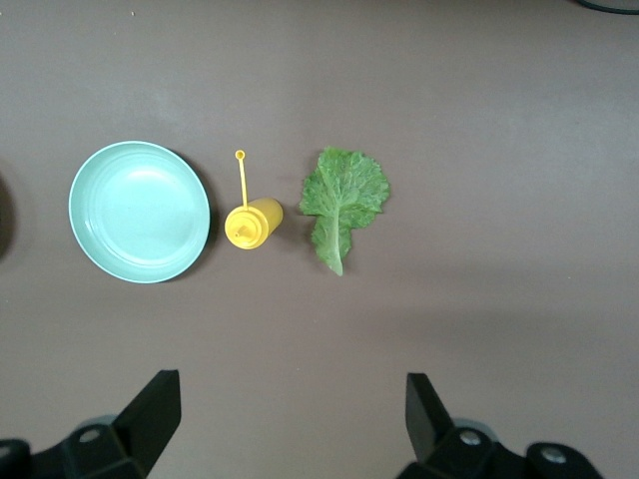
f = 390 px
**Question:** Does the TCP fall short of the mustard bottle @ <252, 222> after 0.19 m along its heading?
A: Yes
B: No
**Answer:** A

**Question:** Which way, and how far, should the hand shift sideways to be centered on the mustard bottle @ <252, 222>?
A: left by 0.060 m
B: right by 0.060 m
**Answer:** A

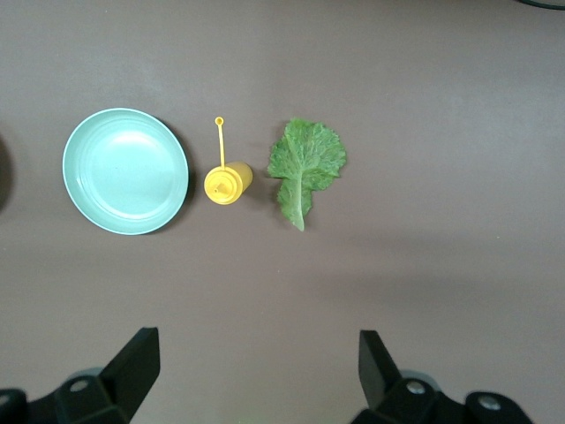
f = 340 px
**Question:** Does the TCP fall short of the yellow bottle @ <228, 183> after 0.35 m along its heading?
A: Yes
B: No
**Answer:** B

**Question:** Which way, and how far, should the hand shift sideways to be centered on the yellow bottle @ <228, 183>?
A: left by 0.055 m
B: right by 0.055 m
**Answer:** A

